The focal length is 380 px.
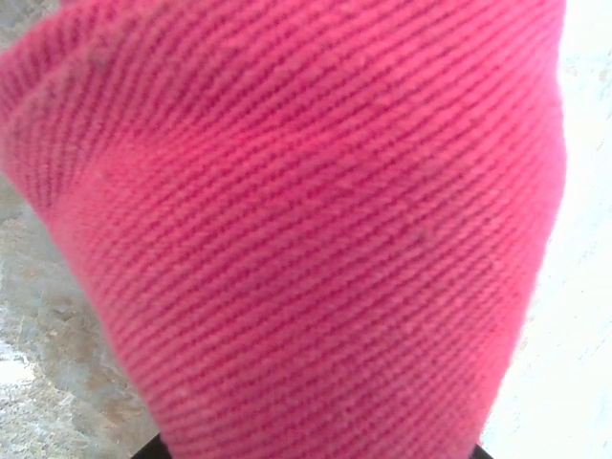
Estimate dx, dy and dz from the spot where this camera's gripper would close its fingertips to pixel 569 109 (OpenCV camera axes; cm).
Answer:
(13.6, -9.7, 9.7)

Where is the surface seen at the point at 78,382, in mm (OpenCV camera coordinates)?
(-71, 47, 117)

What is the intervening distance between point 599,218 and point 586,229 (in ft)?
0.043

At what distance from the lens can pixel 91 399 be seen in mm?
120

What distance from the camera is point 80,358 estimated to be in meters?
0.114

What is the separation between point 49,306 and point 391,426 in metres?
0.098

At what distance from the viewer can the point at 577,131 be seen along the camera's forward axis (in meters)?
0.202

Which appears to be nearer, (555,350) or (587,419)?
(555,350)

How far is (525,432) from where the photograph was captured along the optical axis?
1.032ft

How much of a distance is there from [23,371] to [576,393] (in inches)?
16.57

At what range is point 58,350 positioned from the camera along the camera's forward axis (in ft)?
0.363

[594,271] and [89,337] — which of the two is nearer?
[89,337]

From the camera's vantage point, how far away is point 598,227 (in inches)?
9.92

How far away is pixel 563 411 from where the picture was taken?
1.127ft

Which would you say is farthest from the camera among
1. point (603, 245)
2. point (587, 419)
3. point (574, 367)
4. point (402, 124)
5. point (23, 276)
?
point (587, 419)

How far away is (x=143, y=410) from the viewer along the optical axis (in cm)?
13.1

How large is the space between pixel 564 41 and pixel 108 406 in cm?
24.3

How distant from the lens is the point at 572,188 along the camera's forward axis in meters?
0.219

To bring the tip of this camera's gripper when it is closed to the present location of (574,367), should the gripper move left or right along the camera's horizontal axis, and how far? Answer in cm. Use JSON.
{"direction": "right", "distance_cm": 22.9}

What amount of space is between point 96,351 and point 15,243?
0.041 metres

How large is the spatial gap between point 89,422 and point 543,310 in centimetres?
26.9

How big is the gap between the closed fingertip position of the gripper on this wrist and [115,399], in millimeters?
75

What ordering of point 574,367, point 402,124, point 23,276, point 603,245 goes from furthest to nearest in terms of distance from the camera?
point 574,367
point 603,245
point 23,276
point 402,124

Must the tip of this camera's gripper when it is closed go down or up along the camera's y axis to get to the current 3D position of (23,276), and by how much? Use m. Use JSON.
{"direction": "up", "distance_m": 0.021}

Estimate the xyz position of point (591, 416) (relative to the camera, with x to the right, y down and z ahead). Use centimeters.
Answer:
(30.0, 19.2, 38.9)

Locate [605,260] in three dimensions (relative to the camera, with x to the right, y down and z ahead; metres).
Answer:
(0.224, 0.021, 0.276)

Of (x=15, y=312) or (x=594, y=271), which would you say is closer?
(x=15, y=312)
